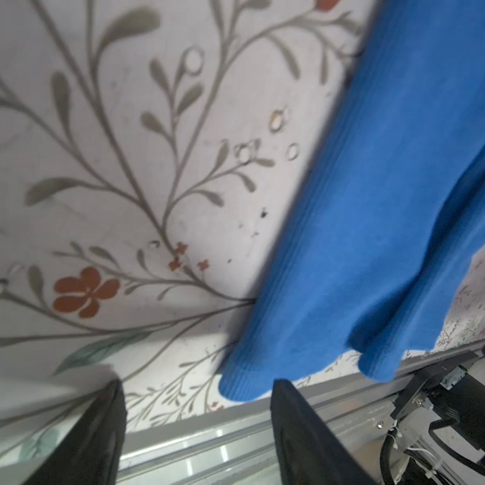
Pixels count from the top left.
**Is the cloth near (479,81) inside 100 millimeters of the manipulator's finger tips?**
no

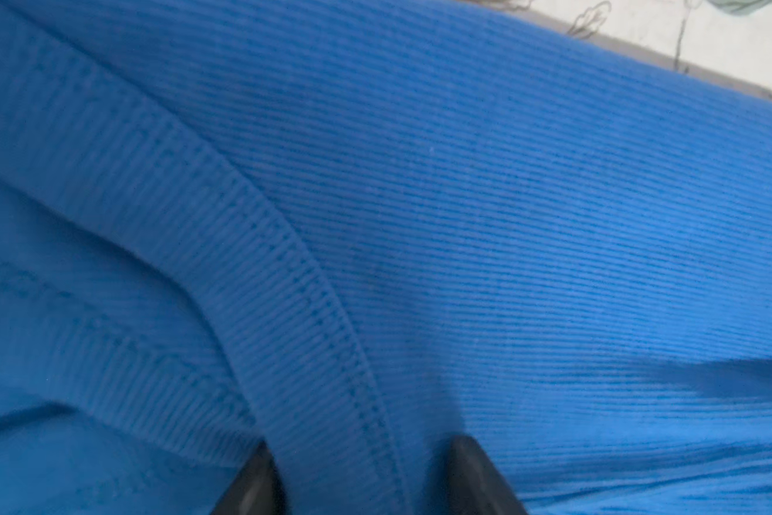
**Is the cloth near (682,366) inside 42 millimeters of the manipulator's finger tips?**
no

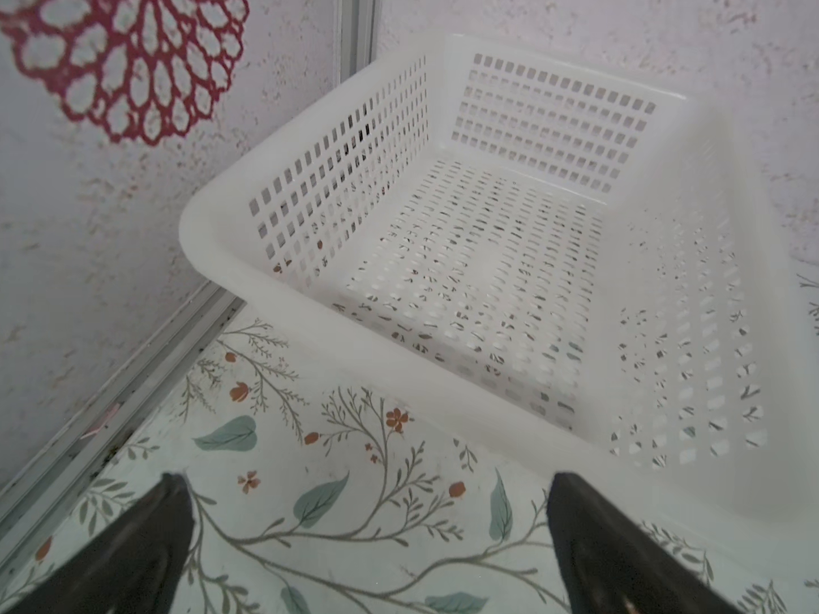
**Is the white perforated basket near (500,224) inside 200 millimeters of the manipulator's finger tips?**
no

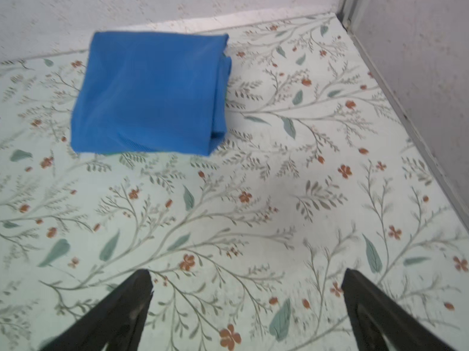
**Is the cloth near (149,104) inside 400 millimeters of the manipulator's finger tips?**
yes

